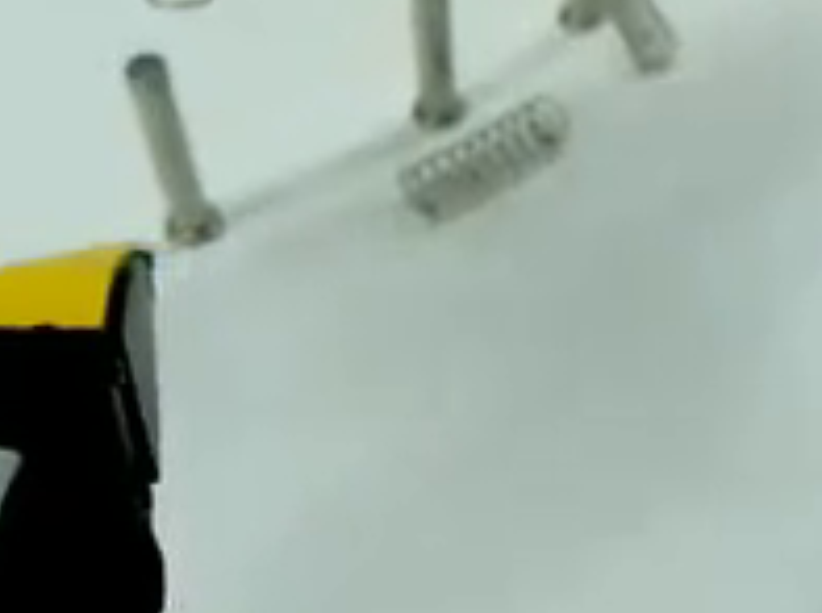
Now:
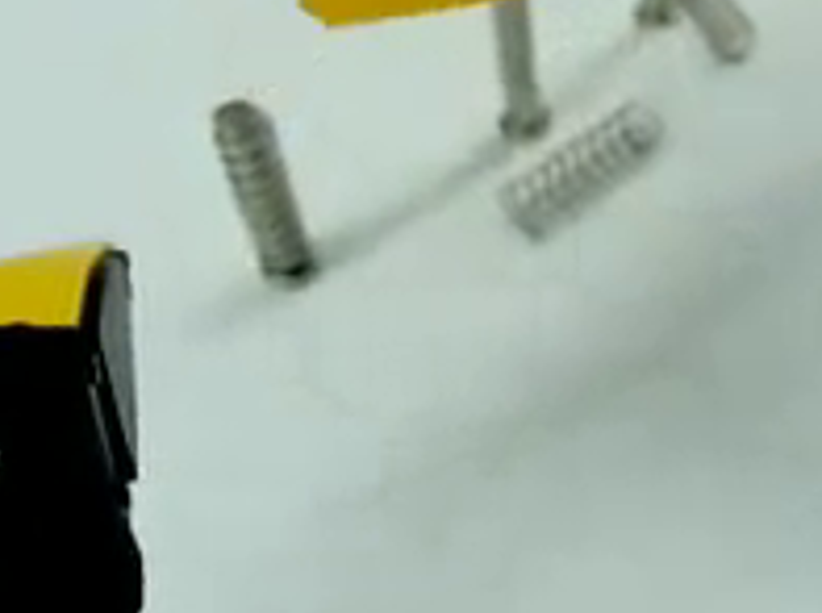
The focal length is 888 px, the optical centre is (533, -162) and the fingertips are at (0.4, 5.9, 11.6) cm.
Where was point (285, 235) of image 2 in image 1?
[186, 194]
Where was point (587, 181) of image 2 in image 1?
[489, 168]
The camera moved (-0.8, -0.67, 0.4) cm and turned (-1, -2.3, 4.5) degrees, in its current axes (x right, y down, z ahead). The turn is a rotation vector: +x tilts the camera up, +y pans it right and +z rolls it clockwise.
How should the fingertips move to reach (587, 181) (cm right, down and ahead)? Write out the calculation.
Same point in image 1: (489, 168)
Lens distortion: too large to triangulate
Depth by eye ≈ 24.3 cm
Right of the camera ≈ 1.5 cm
Down from the camera ≈ 9.9 cm
From the fingertips = (right, down, depth) - fingertips = (1.5, 9.9, 24.3) - (0.4, 5.9, 11.6) = (1.1, 4.0, 12.7) cm
Would closing now pinch that exact spot? no
